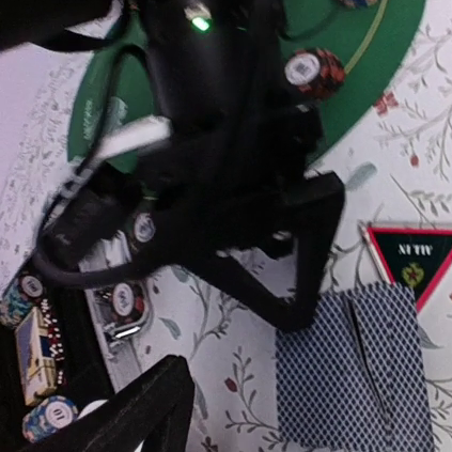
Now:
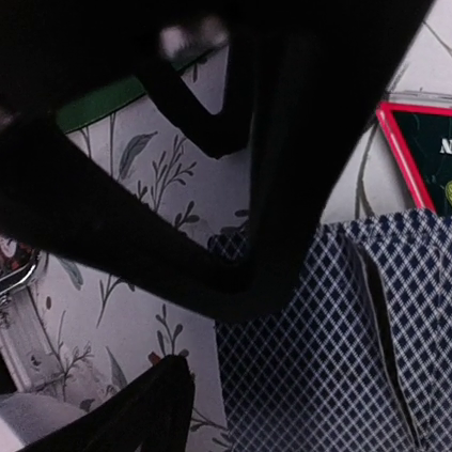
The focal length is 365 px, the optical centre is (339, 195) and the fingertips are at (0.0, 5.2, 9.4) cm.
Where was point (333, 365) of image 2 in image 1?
[338, 365]
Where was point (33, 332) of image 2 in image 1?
[132, 369]
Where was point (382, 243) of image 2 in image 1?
[362, 298]
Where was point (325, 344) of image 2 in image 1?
[334, 354]
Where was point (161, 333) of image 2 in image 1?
[236, 364]
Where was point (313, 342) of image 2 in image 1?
[328, 353]
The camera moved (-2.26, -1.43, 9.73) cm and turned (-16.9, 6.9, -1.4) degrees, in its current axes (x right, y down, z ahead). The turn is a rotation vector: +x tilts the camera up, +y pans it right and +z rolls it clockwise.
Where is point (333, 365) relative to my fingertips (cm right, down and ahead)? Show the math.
In image 1: (338, 365)
Lens distortion: too large to triangulate
Estimated depth ≈ 9.2 cm
Right of the camera ≈ -0.2 cm
Down from the camera ≈ 4.6 cm
Offset = (right, down, depth) - fingertips = (-0.2, 4.6, 9.2) - (0.0, 5.2, 9.4) = (-0.2, -0.6, -0.2) cm
Between the fingers? yes
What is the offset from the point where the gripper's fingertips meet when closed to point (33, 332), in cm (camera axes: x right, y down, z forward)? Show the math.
In image 1: (132, 369)
Lens distortion: noticeable, but triangulation still works here
With the camera's turn undone = (132, 369) rotated by (16.9, -6.9, 1.4) degrees = (89, 253)
Parallax in y = 253 - 332 = -79 px
Pixels from centre = 253 - 195 = 58 px
Depth = (focal length × move down - pixels from centre × move ahead) / parallax = (365 × (-1.43) - 58 × 9.73) / (-79) = (-521.95 - 564.34) / (-79) = -1086.29 / (-79) = 13.8 cm
Right of the camera ≈ -16.4 cm
Down from the camera ≈ 7.4 cm
Offset = (right, down, depth) - fingertips = (-16.4, 7.4, 13.8) - (0.0, 5.2, 9.4) = (-16.4, 2.2, 4.4) cm
Between the fingers? no
